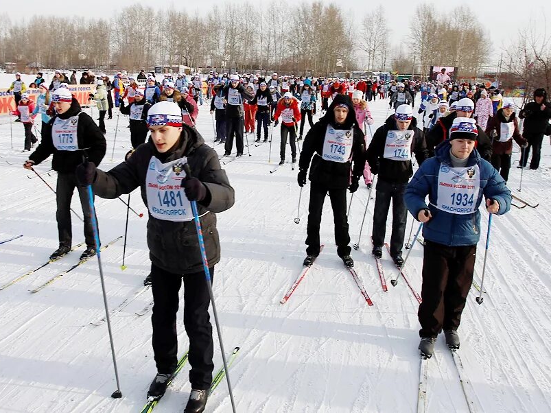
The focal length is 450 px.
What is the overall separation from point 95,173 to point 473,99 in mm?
23375

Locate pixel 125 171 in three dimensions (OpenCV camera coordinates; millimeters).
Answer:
(-969, -229, 2929)

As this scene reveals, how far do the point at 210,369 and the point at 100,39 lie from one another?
85.9 meters

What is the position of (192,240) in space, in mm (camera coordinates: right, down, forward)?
(-513, 210, 2793)

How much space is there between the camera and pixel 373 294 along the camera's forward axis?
4.77 meters

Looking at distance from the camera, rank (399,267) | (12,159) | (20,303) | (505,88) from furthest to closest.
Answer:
(505,88), (12,159), (399,267), (20,303)

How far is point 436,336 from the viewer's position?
3797 millimetres

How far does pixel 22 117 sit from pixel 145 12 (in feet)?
248

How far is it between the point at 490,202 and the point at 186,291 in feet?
7.58

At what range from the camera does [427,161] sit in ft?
12.0

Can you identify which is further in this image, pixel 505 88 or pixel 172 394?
pixel 505 88

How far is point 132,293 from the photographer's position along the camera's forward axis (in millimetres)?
4633

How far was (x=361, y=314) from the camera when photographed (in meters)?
4.37

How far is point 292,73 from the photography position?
69805 mm

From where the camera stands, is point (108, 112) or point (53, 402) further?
point (108, 112)

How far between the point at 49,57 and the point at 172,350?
8691 cm

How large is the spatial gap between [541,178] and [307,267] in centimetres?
786

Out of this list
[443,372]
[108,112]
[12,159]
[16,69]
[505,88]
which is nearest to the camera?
[443,372]

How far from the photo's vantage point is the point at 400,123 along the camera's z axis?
5296 millimetres

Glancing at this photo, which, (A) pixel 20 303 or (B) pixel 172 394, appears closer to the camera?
(B) pixel 172 394

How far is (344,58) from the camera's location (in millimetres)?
75591

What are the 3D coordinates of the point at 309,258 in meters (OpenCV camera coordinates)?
(0.41, 0.62, 5.44)

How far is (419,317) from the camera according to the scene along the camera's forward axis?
12.5 ft
